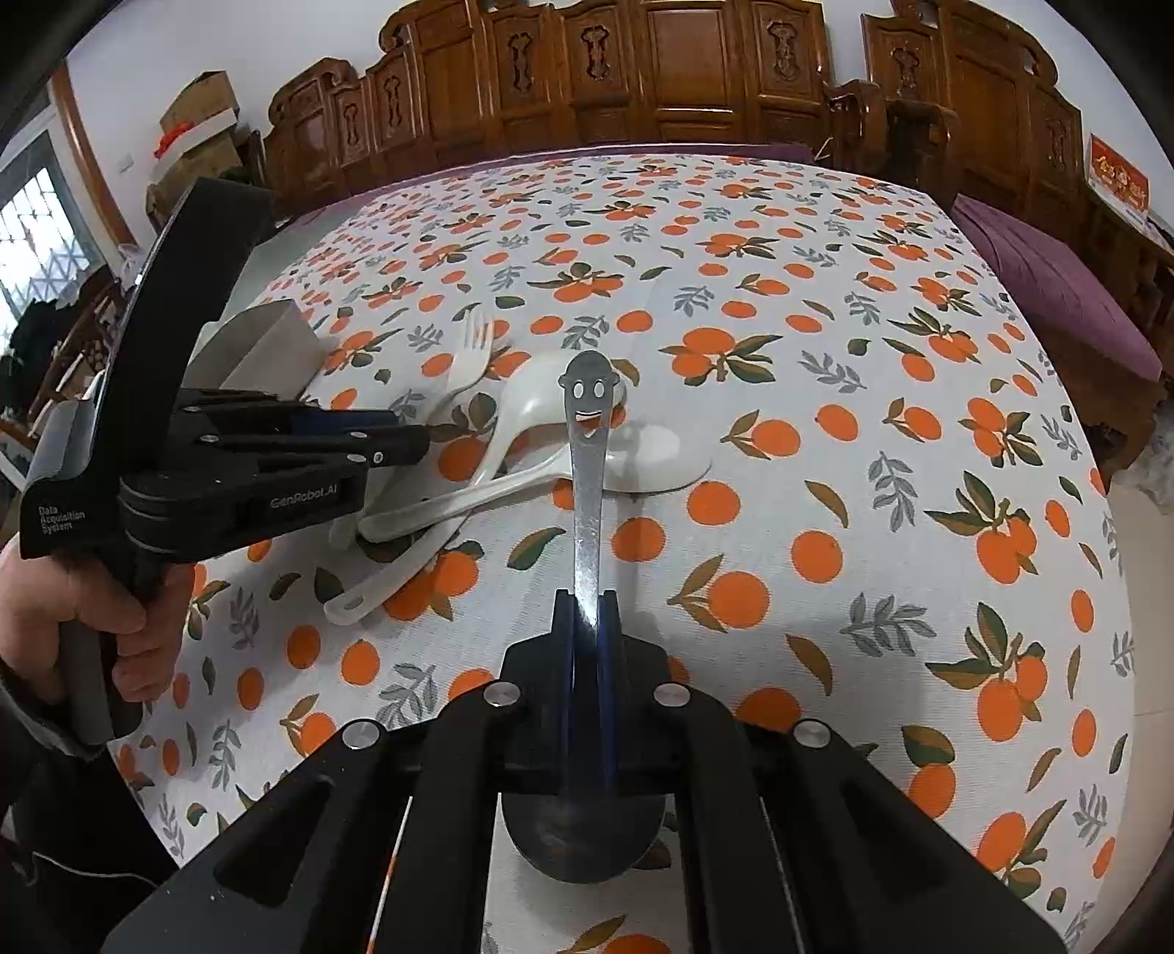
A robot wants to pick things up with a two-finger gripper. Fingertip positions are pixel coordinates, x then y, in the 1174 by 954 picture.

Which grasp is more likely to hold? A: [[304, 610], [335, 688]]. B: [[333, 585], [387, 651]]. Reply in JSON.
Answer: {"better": "B", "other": "misses"}

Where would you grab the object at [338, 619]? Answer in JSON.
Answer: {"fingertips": [[350, 567], [391, 640]]}

